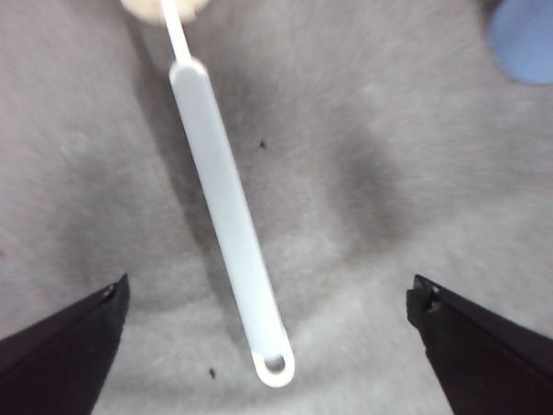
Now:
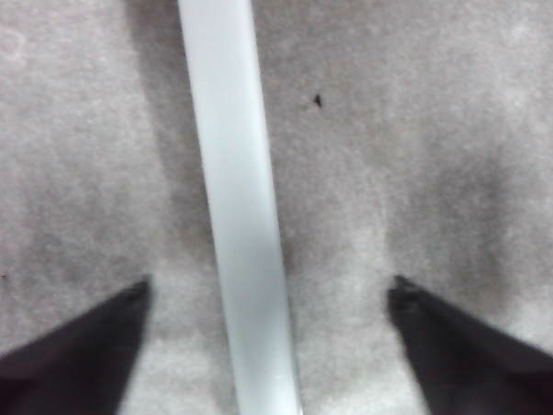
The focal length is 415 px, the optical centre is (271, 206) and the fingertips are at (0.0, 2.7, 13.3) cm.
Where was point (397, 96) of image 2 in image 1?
[307, 136]
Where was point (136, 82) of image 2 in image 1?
[154, 150]
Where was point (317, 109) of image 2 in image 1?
[262, 149]
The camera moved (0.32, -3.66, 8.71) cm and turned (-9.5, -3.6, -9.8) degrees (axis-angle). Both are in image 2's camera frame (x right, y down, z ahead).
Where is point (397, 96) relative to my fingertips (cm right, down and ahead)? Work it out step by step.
Match in image 1: (307, 136)
Lens distortion: small
Corrected for the turn = (307, 136) rotated by (9.5, 3.6, 9.8) degrees = (354, 72)
Shift in x = 354 - 397 = -43 px
Pixels from centre = 354 - 271 = 83 px
Depth = (focal length * move right - pixels from centre * move ahead) / shift = (415 * 0.32 - 83 * 8.71) / (-43) = (132.8 - 722.93) / (-43) = -590.13 / (-43) = 13.7 cm
Right of the camera = (x - centre x) * depth / focal length = (397 - 271) * 13.7 / 415 = 4.2 cm
Down from the camera = (y - centre y) * depth / focal length = (96 - 206) * 13.7 / 415 = -3.6 cm
From the fingertips = (right, down, depth) - fingertips = (4.2, -3.6, 13.7) - (0.0, 2.7, 13.3) = (4.2, -6.3, 0.4) cm
If I closed now, would that point be between the fingertips? no
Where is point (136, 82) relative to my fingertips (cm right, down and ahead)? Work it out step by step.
Match in image 1: (154, 150)
Lens distortion: small
Corrected for the turn = (154, 150) rotated by (9.5, 3.6, 9.8) degrees = (195, 62)
Shift in x = 195 - 136 = 59 px
Pixels from centre = 195 - 271 = -76 px
Depth = (focal length * move right - pixels from centre * move ahead) / shift = (415 * 0.32 - (-76) * 8.71) / 59 = (132.8 - (-661.96)) / 59 = 794.76 / 59 = 13.5 cm
Right of the camera = (x - centre x) * depth / focal length = (136 - 271) * 13.5 / 415 = -4.4 cm
Down from the camera = (y - centre y) * depth / focal length = (82 - 206) * 13.5 / 415 = -4.0 cm
From the fingertips = (right, down, depth) - fingertips = (-4.4, -4.0, 13.5) - (0.0, 2.7, 13.3) = (-4.4, -6.7, 0.2) cm
If I closed now, would that point be between the fingertips? no
